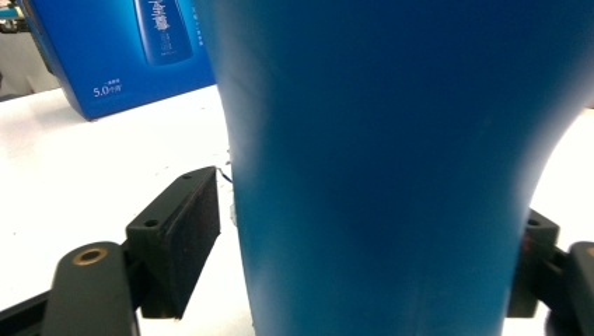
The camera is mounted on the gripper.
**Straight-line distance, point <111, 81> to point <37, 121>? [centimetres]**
Best guess: 12.2 cm.

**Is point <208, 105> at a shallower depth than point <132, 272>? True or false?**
false

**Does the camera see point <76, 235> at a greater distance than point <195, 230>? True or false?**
true

